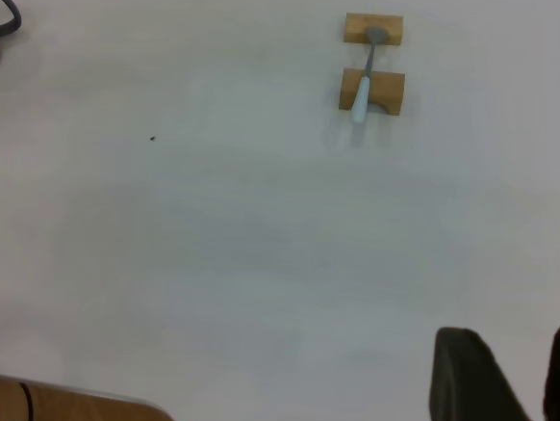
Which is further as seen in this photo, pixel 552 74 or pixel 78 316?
pixel 552 74

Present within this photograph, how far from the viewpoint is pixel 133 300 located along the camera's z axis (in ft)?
1.628

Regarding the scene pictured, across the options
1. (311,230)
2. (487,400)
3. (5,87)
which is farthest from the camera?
(5,87)

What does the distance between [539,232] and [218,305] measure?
11.41 inches

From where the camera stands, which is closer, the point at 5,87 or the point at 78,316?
the point at 78,316

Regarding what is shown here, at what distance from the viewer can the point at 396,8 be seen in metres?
0.666

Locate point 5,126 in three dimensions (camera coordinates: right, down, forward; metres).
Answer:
(-0.273, -0.084, 0.588)

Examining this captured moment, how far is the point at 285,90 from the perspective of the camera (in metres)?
0.609

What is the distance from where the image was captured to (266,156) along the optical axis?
567 mm

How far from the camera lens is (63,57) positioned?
2.077ft

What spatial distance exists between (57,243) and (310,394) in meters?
0.257

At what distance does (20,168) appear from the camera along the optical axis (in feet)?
1.848

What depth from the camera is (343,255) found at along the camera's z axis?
514 millimetres

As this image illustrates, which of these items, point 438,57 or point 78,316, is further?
point 438,57

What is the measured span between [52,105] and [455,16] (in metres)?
0.445

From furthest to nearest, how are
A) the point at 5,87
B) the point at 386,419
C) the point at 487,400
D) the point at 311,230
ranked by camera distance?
the point at 5,87 → the point at 311,230 → the point at 386,419 → the point at 487,400

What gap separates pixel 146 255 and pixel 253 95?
0.203 meters

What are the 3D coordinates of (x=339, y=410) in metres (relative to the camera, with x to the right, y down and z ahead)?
(0.045, 0.153, 0.450)

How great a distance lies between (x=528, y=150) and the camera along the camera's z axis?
568 millimetres

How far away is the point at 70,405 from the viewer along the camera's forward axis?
1.550 ft

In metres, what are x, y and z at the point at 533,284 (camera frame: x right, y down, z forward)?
(0.214, 0.063, 0.500)

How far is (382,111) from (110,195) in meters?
0.280

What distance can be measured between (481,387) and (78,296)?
0.451 m
